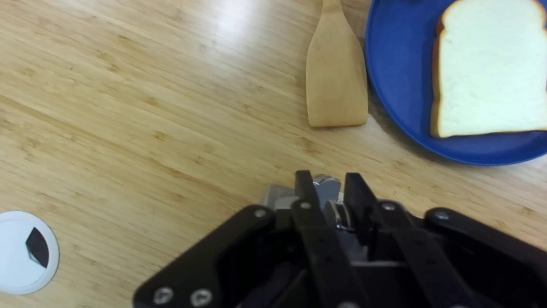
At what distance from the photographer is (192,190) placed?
0.340 m

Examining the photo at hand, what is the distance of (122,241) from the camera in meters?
0.344

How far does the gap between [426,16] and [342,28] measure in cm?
8.8

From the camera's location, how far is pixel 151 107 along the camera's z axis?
13.21 inches

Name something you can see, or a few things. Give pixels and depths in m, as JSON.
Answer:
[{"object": "wooden spatula", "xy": [337, 85], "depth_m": 0.321}, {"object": "blue plate", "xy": [399, 85], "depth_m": 0.326}]

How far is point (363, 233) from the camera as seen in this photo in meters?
0.138

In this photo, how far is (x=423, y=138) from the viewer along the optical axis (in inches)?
12.75

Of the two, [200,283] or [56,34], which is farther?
[56,34]

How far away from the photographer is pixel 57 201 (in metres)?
0.341

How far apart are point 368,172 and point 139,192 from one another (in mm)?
248

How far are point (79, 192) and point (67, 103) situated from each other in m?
0.096

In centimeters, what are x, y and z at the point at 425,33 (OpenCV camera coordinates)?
(15.7, -12.5, 32.2)

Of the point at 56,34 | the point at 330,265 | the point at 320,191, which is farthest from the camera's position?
the point at 56,34

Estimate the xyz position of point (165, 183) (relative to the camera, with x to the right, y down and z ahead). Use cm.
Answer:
(-11.7, 3.0, 34.0)

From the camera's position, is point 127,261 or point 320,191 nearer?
point 320,191

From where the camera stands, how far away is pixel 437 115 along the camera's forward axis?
30.9cm

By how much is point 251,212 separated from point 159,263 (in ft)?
0.891

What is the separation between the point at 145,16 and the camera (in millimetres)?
328
